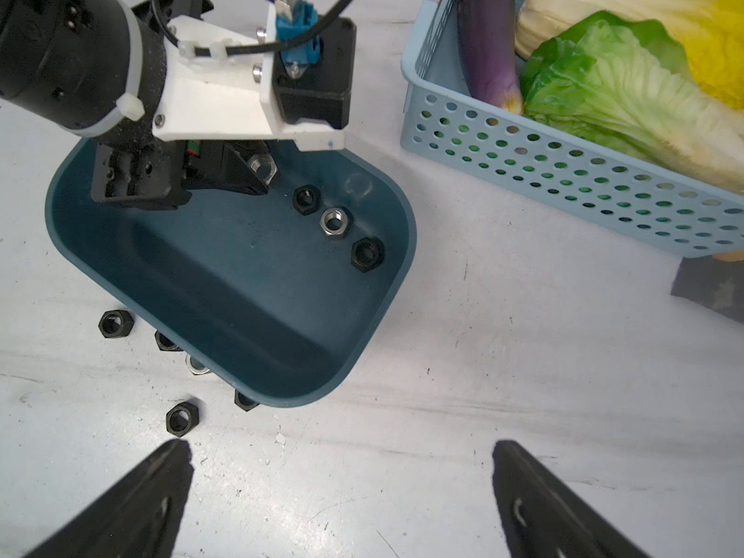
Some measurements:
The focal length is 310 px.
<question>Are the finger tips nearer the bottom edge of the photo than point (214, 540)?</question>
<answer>no</answer>
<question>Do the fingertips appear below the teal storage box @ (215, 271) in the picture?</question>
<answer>yes</answer>
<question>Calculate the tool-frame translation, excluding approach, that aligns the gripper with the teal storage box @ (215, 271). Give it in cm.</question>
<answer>11.2 left / 2.7 down</answer>
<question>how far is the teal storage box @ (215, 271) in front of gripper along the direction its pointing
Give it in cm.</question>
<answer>18.2</answer>
